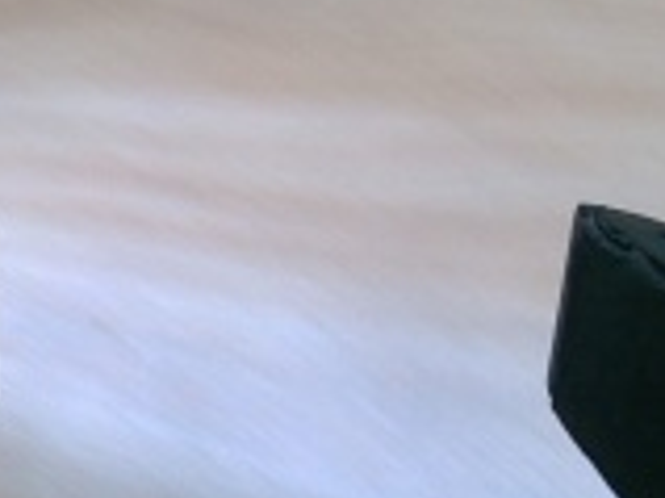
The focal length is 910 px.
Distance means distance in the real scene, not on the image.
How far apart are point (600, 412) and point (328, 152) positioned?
3.25 inches

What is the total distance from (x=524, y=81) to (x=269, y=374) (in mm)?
82

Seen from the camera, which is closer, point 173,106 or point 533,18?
point 173,106

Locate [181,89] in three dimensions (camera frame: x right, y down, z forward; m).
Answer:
(-0.029, -0.031, 0.172)

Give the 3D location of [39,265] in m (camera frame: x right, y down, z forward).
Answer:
(-0.049, 0.003, 0.146)

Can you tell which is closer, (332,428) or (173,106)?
(332,428)

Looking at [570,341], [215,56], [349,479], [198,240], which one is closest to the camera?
[570,341]

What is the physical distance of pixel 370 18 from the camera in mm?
189

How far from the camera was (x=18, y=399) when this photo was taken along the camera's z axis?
0.13 metres

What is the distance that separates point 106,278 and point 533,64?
0.312 feet

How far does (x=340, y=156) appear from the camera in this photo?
0.17 metres

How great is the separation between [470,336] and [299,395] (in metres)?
0.03

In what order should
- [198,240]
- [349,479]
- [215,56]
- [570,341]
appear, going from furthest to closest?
[215,56], [198,240], [349,479], [570,341]

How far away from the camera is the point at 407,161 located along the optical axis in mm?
168

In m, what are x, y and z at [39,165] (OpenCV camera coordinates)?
(-0.053, -0.015, 0.158)

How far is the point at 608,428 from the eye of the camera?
0.10 m

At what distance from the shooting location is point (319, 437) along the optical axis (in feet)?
0.44

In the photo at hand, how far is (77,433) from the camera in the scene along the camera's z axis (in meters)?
0.13

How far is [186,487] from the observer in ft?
0.42

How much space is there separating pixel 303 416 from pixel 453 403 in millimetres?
23

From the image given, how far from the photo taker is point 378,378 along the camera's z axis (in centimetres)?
14.2

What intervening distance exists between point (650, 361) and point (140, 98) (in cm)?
11.1
